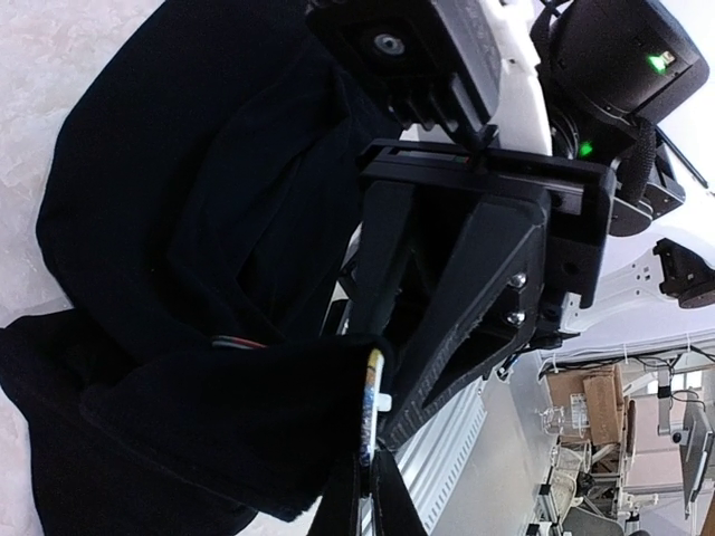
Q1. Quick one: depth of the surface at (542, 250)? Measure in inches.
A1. 4.6 inches

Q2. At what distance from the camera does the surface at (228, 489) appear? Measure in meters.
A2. 0.096 meters

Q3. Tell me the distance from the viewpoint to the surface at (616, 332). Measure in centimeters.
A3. 70.2 centimeters

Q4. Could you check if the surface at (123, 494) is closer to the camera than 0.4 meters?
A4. yes

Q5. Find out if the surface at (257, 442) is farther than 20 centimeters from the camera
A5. no

